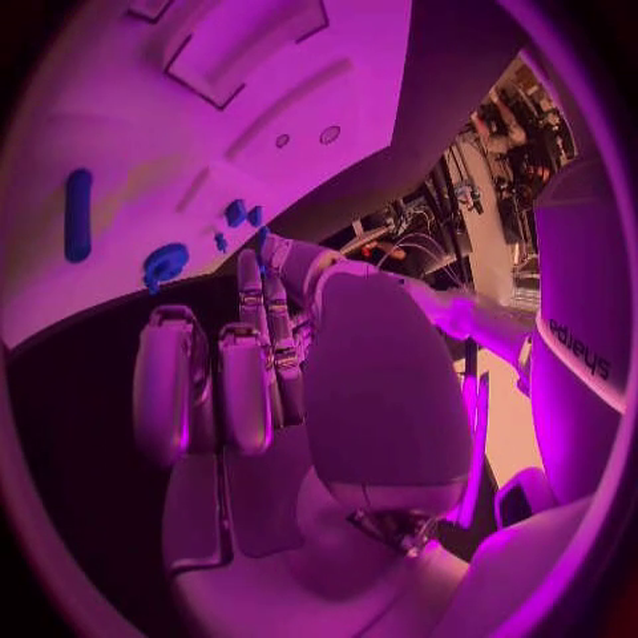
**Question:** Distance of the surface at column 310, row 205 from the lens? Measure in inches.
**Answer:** Estimated at 12.1 inches.

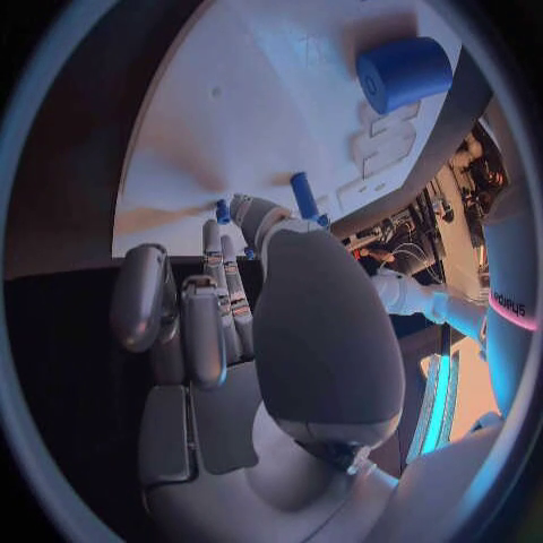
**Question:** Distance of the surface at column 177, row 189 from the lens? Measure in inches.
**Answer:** Estimated at 4.0 inches.

